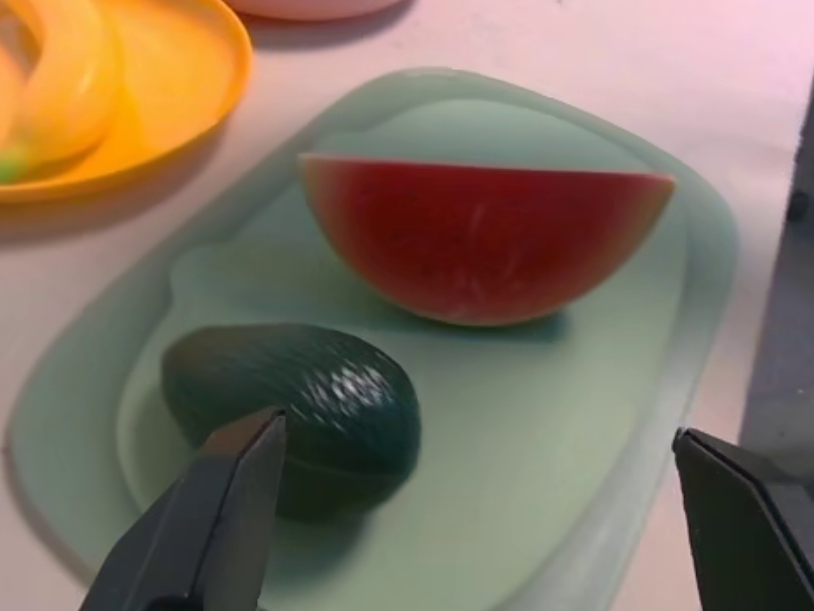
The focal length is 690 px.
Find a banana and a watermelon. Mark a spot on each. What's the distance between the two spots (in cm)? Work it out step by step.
Banana: pixel (70, 94), depth: about 30.7 cm
Watermelon: pixel (472, 246), depth: about 23.1 cm
Difference in the image plane: about 19.5 cm
Depth difference = 30.7 - 23.1 = 7.6 cm
Straight-line distance = sqrt(difference in the image plane^2 + depth difference^2) = sqrt(19.5^2 + 7.6^2) = 20.9 cm
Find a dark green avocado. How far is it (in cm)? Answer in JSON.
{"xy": [345, 396], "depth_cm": 19.0}
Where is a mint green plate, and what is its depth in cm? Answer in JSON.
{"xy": [453, 608], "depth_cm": 22.2}
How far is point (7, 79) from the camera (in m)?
0.338
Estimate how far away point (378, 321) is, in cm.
28.6
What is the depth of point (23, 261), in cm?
28.3
